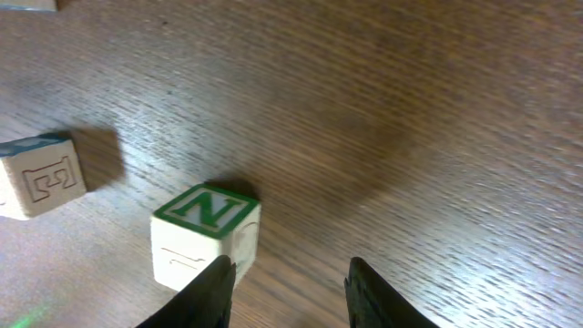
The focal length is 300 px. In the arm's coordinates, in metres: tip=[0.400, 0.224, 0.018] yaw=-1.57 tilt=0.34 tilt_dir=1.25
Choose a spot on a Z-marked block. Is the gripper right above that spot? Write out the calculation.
Z-marked block: pixel (205, 224)
Spot straight below the gripper: (309, 232)
Offset right in the picture ≈ -0.031 m
Offset up in the picture ≈ 0.011 m
Picture right, in the arm's axes = (cos(yaw), sin(yaw)) = (cos(-1.57), sin(-1.57)) = (0.001, -1.000)
Picture up, in the arm's axes = (-sin(yaw), cos(yaw)) = (1.000, 0.001)
Move = offset right · picture right + offset up · picture up = -0.031 · (0.001, -1.000) + 0.011 · (1.000, 0.001) = (0.011, 0.031) m
New position = tip + move = (0.400, 0.224) + (0.011, 0.031) = (0.411, 0.255) m
Distance to move = √(0.011² + 0.031²) = 0.033 m
Lined up (within 0.02 m)? 0.033 ≥ 0.02, so no
